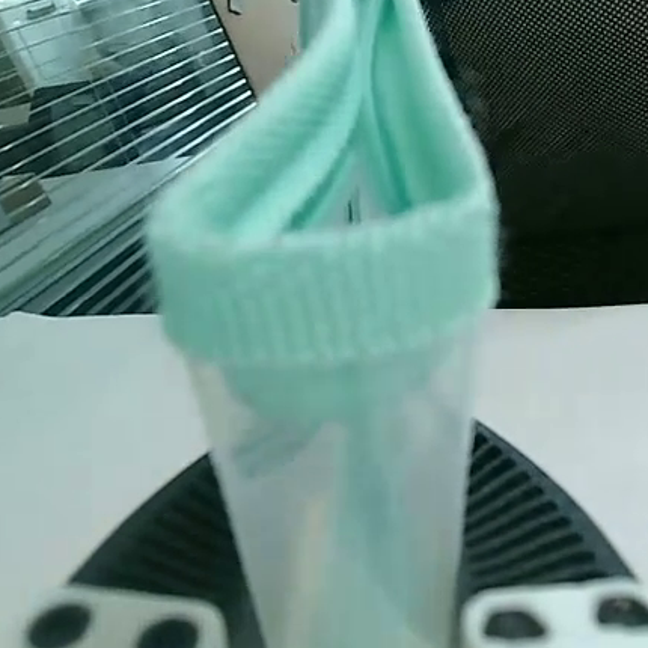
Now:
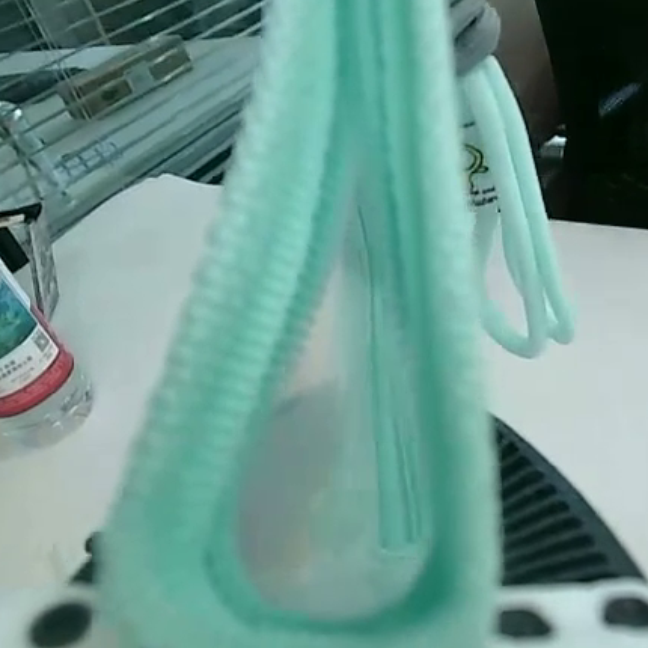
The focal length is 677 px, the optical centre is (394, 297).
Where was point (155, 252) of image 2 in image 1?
out of view
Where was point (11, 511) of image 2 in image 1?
out of view
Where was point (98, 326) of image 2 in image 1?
out of view
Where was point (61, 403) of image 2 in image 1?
out of view
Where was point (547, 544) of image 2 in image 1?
on the gripper
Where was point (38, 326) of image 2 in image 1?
out of view
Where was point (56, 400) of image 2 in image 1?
out of view
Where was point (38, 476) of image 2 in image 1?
out of view
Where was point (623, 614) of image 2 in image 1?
on the gripper
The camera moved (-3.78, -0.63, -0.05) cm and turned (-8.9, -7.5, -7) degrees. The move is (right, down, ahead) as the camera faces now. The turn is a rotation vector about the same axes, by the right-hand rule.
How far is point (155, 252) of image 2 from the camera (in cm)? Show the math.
Same point in image 1: out of view, so can't triangulate
Depth by eye ≈ 56.7 cm
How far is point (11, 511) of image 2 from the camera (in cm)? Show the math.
Same point in image 1: out of view, so can't triangulate
Depth by eye ≈ 38.1 cm
